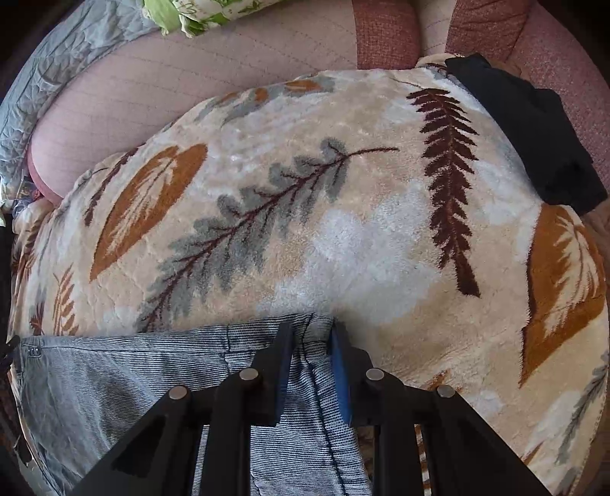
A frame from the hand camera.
**At what distance from the camera does the pink cushion at <152, 99> appear, in inches?**
7.8

**At what distance from the camera does the pants at <133, 366> appear, in inches?**
4.8

**At what distance from the camera does point <333, 101> appear, in inches?**
7.2

